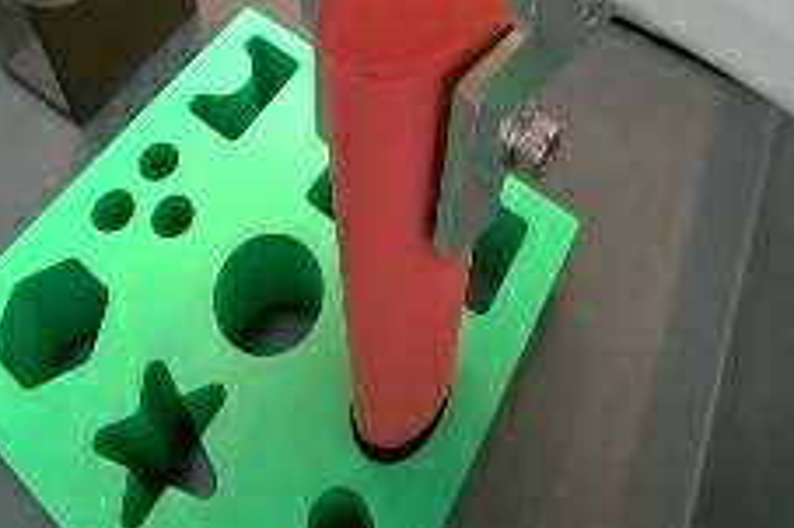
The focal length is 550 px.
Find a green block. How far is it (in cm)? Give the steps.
Position in the image: (113, 354)
Endpoints: (28, 228), (451, 502)
Apparent span = √((451 − 28)² + (502 − 228)²) = 504 px
Actual span ≈ 23.0 cm
Distance = focal length × actual span ÷ apparent span = 550 × 23.0 ÷ 504 = 25.1 cm
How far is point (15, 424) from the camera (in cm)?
23.3
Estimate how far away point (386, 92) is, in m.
0.120
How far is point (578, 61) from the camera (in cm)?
40.9
